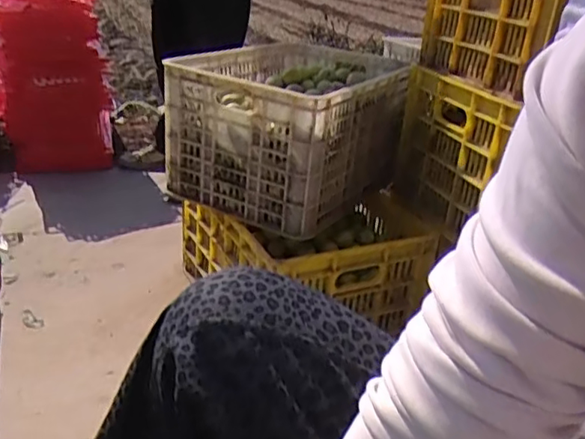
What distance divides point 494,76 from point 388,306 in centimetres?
47.1

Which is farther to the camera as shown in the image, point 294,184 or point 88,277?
point 88,277

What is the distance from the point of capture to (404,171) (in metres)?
1.275

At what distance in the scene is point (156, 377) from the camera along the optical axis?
0.467 meters

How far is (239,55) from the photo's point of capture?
1.263 m

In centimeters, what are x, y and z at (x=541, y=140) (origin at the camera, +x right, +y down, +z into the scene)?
(10.6, -3.4, 25.3)

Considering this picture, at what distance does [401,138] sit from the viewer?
4.216 feet

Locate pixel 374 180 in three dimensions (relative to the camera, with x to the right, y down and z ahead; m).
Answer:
(0.174, -0.084, 1.269)

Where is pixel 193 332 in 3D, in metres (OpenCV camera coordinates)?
(-0.074, 0.085, 0.443)

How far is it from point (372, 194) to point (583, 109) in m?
1.058

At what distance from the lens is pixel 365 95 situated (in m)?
1.084

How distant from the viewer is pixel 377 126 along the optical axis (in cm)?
120.8

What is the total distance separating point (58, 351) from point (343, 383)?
919 millimetres

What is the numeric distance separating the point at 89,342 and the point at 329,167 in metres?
0.618

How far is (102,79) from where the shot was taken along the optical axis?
2143mm

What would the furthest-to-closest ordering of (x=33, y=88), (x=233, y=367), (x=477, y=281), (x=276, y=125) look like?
(x=33, y=88) > (x=276, y=125) > (x=233, y=367) > (x=477, y=281)

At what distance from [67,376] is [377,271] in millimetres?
610

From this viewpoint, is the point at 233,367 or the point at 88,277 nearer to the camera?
the point at 233,367

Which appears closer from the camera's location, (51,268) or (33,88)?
(51,268)

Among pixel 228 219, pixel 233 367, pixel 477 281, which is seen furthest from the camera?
pixel 228 219

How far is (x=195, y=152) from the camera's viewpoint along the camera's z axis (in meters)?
1.125

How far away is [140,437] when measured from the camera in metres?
0.482

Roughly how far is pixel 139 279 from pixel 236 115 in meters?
0.604
